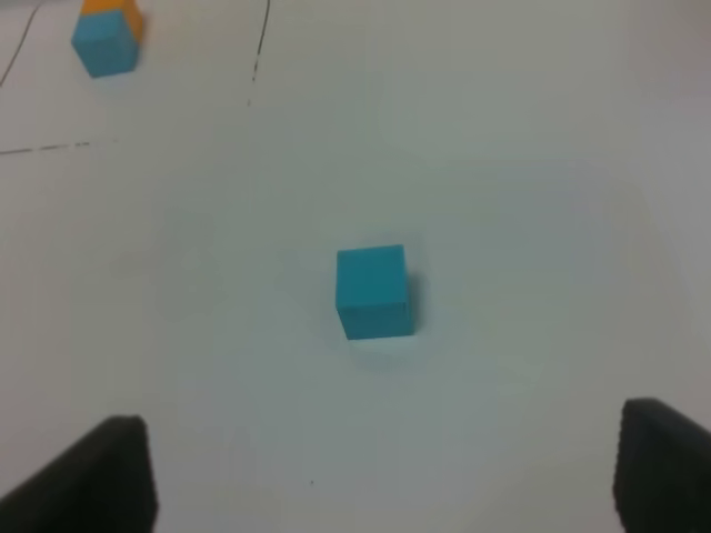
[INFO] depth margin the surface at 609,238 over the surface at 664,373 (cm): 6
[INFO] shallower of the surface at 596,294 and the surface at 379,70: surface at 596,294
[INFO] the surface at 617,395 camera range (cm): 37
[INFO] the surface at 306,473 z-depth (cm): 37
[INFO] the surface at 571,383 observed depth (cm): 38
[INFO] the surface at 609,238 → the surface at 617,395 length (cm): 11
